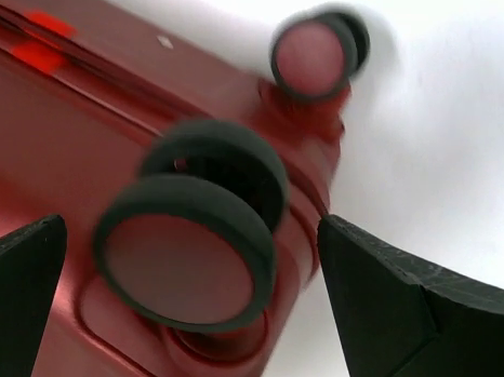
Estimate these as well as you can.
[request] If I exchange the positions of the twin caster wheel at (185, 252) and the black wheel at (319, 50), which way does the twin caster wheel at (185, 252) travel in this photo, left or right?
[reply] Right
[request] After a 180-degree roll of the camera about its lens axis, is the twin caster wheel at (185, 252) pictured to the right or left of the black wheel at (319, 50)?
[reply] Right
[request] Moving straight at a fixed speed, which of the twin caster wheel at (185, 252) or the black wheel at (319, 50) would take the camera fewer seconds to touch?
[reply] The twin caster wheel
